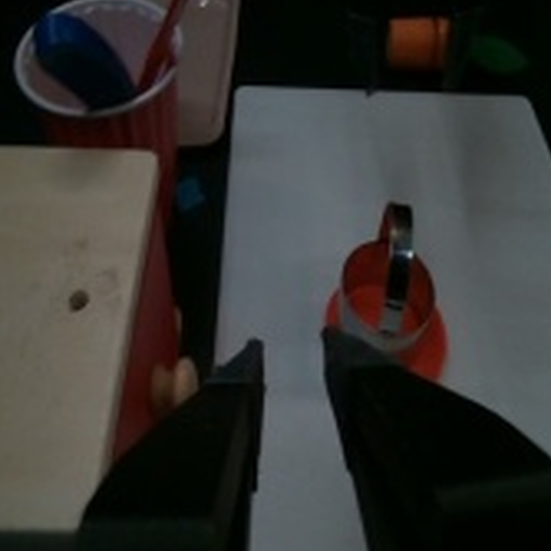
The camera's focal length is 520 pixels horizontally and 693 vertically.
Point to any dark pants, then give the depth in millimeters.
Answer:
I can't see the dark pants here.
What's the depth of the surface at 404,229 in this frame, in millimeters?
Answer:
I'd say 246 millimetres.
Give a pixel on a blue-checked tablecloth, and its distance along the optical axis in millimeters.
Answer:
This photo doesn't show any blue-checked tablecloth.
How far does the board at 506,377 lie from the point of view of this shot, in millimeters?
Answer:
It's roughly 314 millimetres from the lens.
